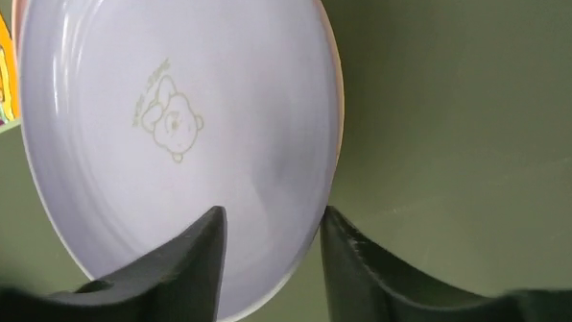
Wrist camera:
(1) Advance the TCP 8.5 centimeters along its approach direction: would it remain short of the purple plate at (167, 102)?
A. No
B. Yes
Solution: A
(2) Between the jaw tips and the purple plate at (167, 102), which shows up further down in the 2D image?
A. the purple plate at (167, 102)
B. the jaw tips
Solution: B
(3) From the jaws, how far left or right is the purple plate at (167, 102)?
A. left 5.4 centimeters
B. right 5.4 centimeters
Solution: A
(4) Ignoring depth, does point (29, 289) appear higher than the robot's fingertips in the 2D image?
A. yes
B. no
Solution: B
